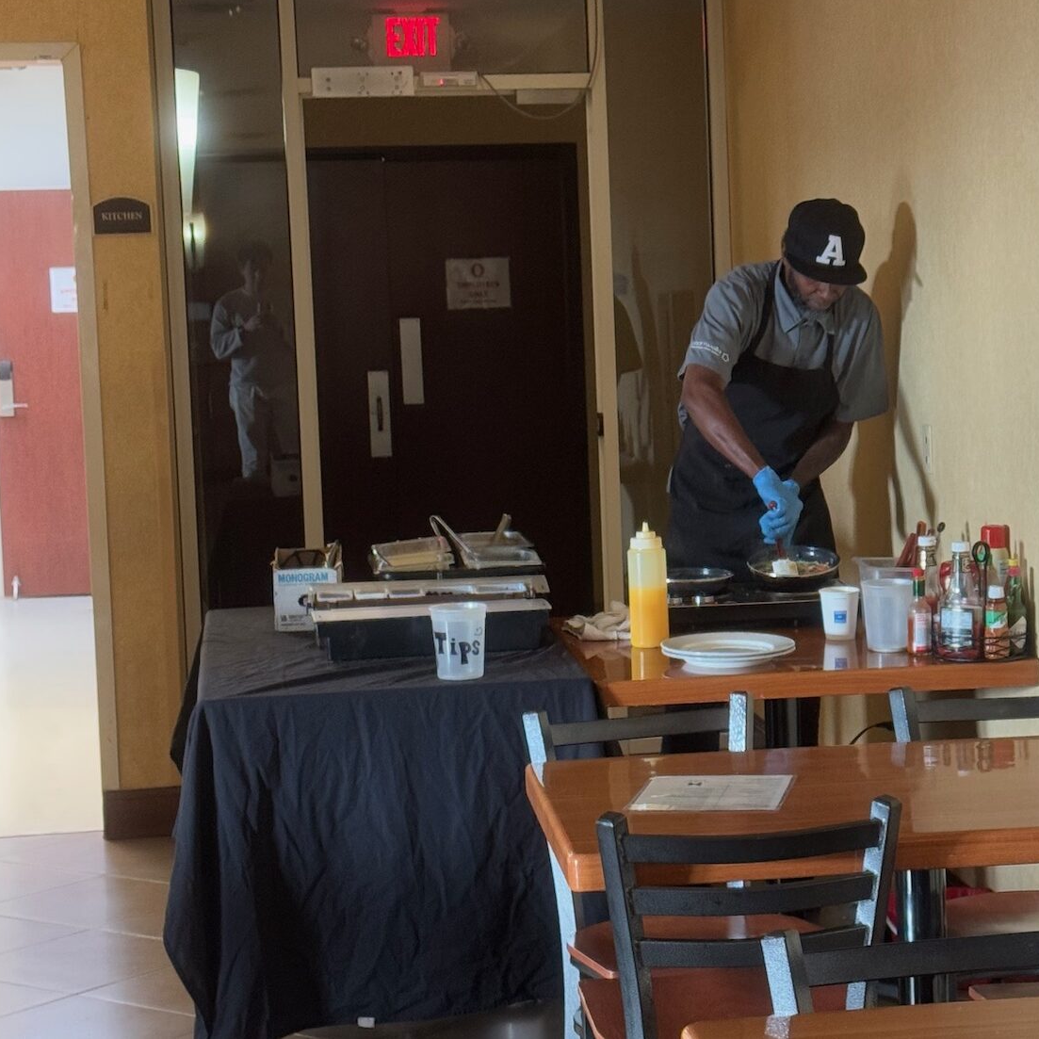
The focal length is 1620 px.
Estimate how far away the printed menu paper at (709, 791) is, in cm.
220.5
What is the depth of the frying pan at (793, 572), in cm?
355.9
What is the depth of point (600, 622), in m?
3.324
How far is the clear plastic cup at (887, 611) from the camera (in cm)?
314.1
